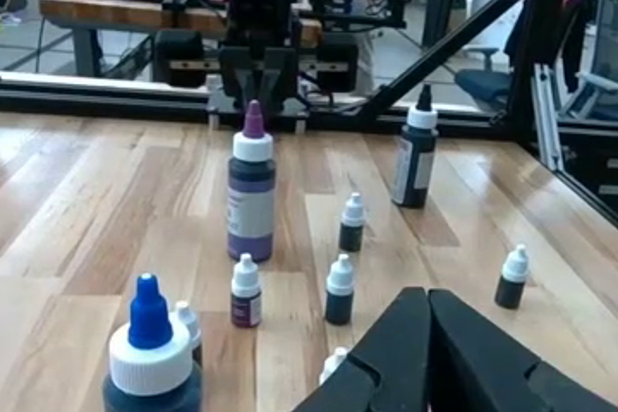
- In this image, is the small bottle at (419,129) less than 20 inches from the tips of the fingers? Yes or no?
- yes
- In this image, is the blue-tipped bottle at (151,381) less than 2 inches from the tips of the fingers? Yes or no?
- no
